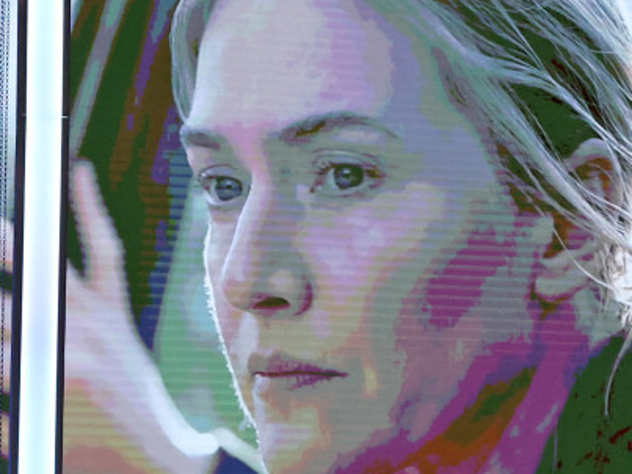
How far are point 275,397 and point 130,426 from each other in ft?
1.65

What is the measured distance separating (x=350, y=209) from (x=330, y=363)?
1.55ft

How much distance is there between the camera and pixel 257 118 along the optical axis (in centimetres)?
1201

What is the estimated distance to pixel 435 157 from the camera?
1224 cm

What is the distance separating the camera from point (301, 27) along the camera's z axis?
1214cm

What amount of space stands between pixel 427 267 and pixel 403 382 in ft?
1.19

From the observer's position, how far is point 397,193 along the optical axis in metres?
12.2

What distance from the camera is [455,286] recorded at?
1219 centimetres

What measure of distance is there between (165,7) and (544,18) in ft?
4.21

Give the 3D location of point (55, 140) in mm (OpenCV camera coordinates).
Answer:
(-751, -278, 11585)

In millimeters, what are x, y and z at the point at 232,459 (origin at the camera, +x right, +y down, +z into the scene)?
(-245, 653, 11785)

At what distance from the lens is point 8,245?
11421 millimetres

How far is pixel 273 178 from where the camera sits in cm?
1203

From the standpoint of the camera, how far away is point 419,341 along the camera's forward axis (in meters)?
12.1

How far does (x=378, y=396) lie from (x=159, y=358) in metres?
0.73

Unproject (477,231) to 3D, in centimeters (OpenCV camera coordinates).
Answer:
(49, -2, 1225)

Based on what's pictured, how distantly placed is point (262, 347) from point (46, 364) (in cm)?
78

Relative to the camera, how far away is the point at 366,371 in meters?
12.1
